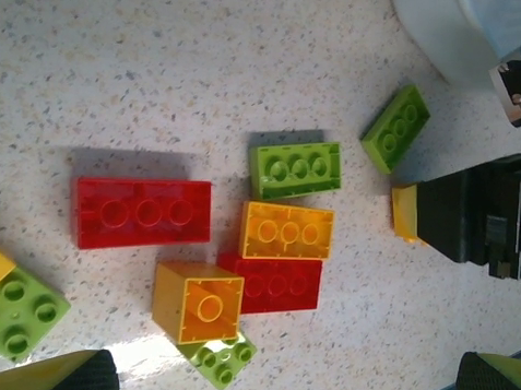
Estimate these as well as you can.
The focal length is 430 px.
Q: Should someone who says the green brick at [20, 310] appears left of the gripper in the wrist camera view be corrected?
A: no
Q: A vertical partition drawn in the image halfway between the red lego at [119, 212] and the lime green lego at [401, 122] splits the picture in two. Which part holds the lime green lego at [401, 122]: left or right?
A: right
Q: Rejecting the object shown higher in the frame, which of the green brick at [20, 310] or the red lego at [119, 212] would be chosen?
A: the green brick
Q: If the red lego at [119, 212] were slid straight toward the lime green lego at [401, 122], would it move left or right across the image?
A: right
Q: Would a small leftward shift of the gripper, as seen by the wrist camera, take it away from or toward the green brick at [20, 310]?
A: toward
